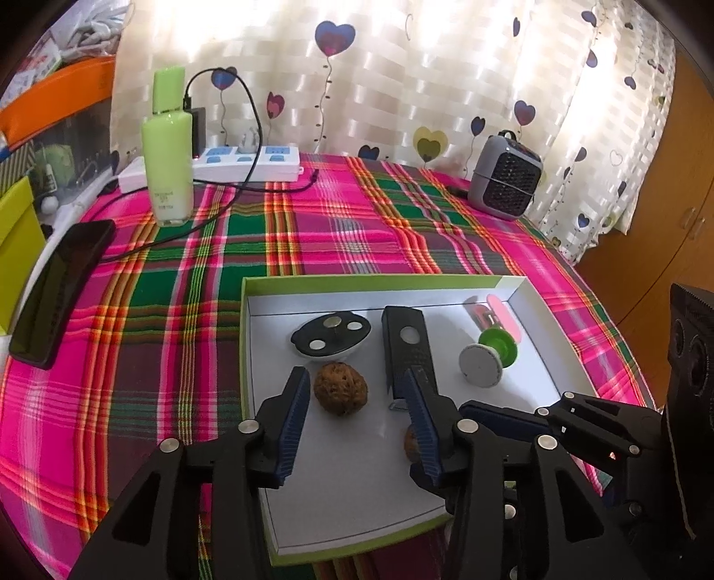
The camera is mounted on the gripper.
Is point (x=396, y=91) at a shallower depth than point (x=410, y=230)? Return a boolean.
False
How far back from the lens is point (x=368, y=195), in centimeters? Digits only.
33.2
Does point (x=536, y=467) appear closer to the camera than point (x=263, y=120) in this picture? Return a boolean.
True
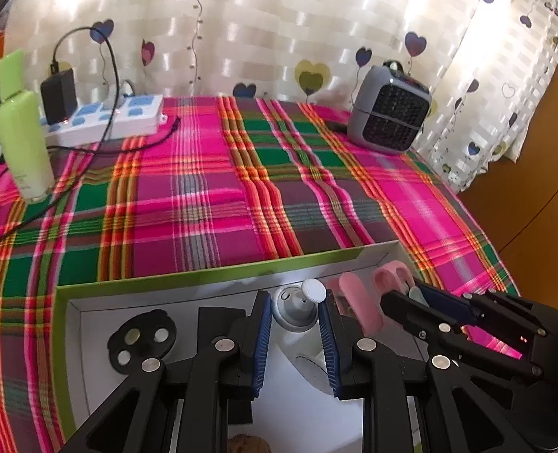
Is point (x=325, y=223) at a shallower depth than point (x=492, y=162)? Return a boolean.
True
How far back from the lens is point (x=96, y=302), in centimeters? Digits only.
11.6
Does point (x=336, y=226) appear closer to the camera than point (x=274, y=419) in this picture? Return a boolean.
False
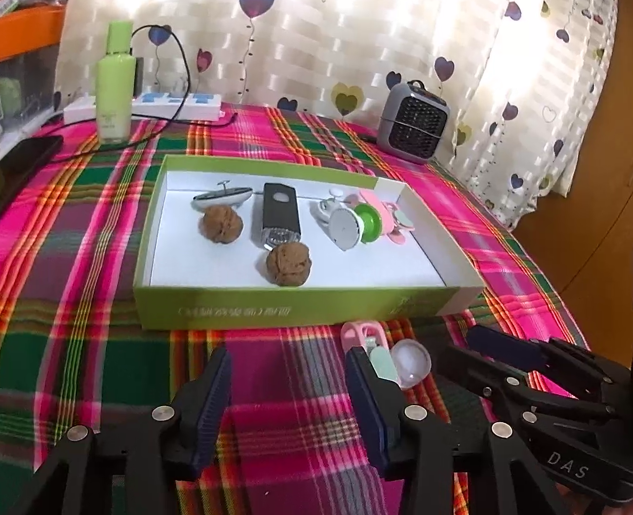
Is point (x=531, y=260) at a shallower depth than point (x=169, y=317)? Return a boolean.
False
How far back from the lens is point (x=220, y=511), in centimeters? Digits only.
8.9
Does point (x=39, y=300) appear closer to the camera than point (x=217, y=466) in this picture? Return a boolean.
False
